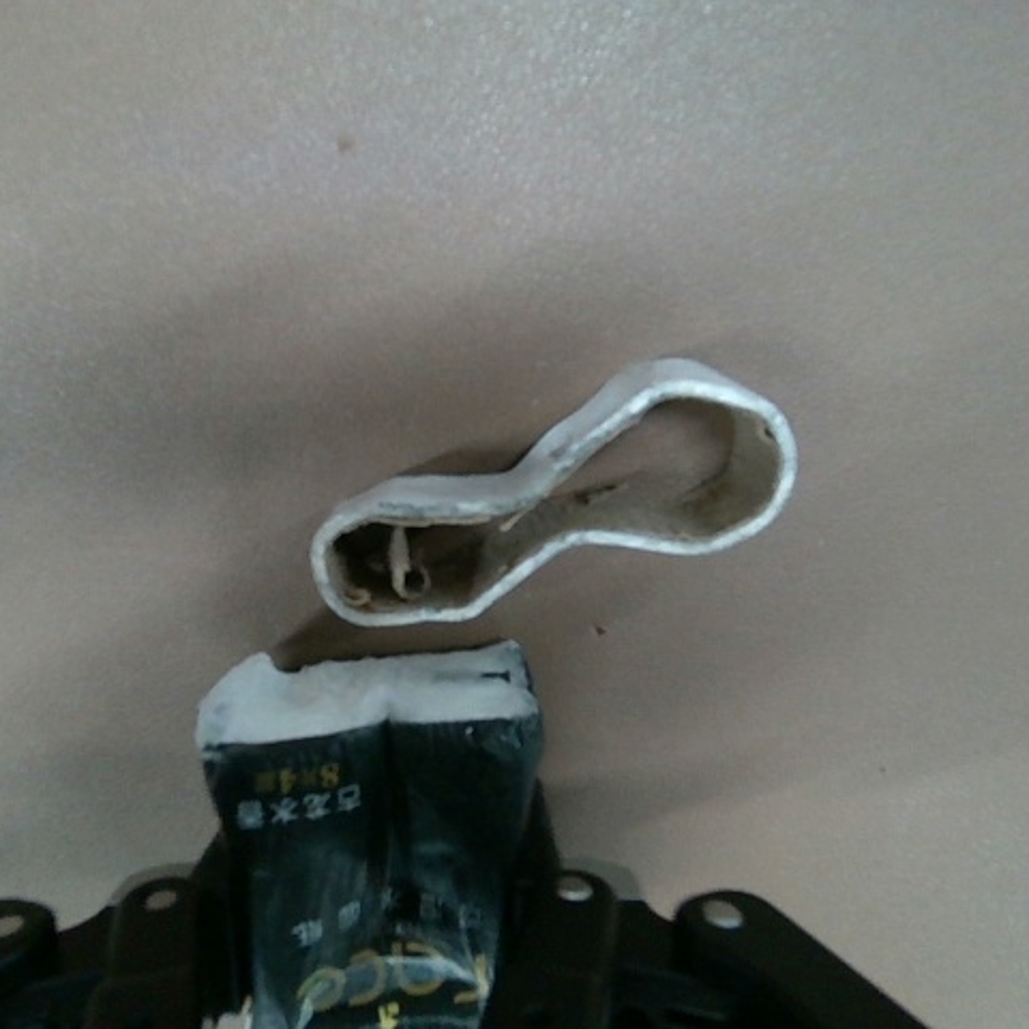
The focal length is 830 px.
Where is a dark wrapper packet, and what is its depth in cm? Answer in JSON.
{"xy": [380, 783], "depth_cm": 11.9}
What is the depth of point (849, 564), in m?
0.138
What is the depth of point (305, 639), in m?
0.142
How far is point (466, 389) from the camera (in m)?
0.127
